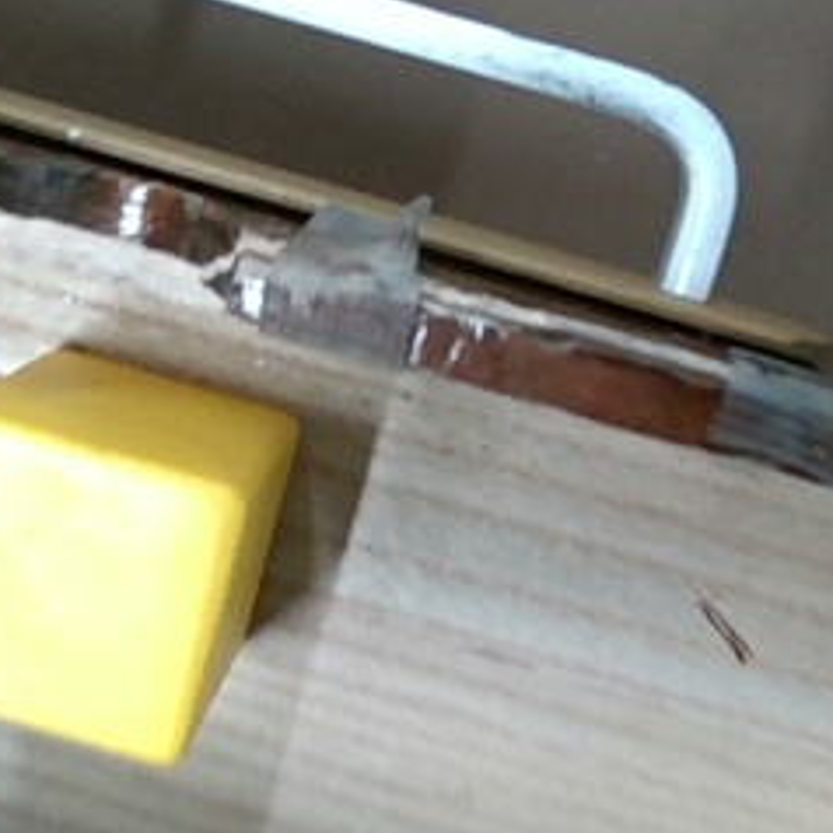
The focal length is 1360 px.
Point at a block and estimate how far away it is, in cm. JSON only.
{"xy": [96, 554], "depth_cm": 20.9}
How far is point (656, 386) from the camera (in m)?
0.174
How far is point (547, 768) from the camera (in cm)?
26.6
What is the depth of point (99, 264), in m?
0.207
